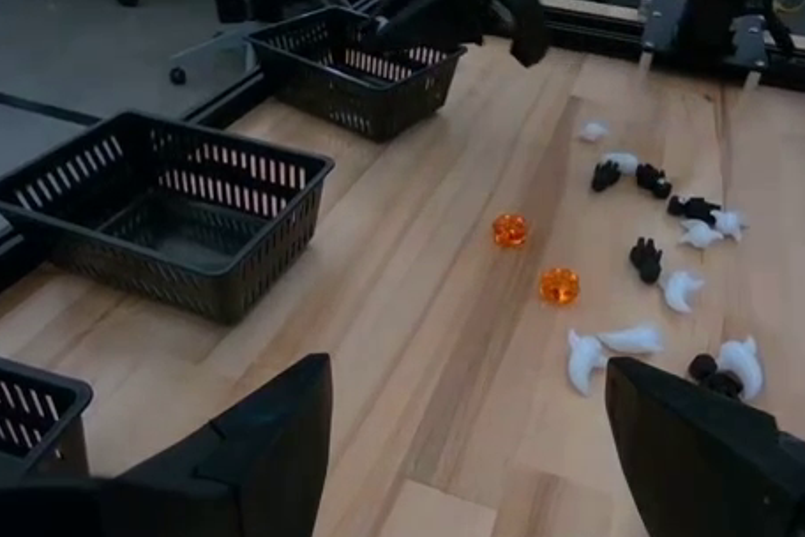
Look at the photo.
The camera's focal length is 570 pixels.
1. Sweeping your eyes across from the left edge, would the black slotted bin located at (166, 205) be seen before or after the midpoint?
before
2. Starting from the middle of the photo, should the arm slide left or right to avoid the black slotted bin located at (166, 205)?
right
